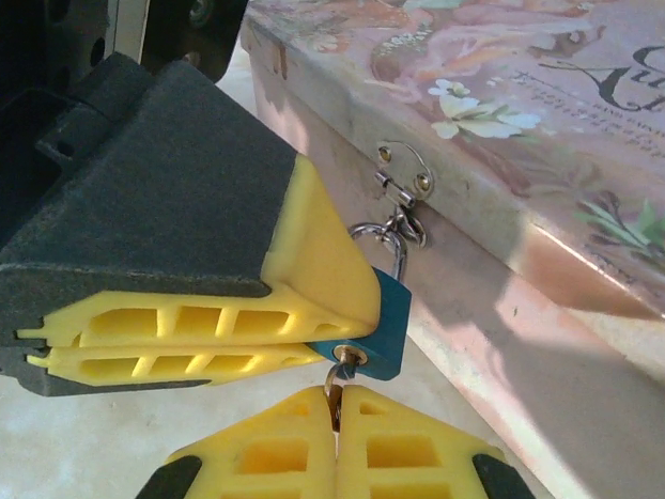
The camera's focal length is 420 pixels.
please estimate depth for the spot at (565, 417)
It's 4.2 inches away.
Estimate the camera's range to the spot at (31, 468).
Depth: 5.2 inches.
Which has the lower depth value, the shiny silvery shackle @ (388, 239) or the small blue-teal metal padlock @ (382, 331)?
The small blue-teal metal padlock, by the look of it.
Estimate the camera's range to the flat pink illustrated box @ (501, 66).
Roughly 5.4 inches from the viewpoint.
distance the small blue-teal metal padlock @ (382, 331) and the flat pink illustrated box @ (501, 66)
It's about 3.9 inches.
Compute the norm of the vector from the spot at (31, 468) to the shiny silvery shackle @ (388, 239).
Just about 5.4 inches.
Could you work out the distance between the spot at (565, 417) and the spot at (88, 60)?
Estimated: 5.5 inches.
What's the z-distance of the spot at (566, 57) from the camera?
Estimated at 5.7 inches.
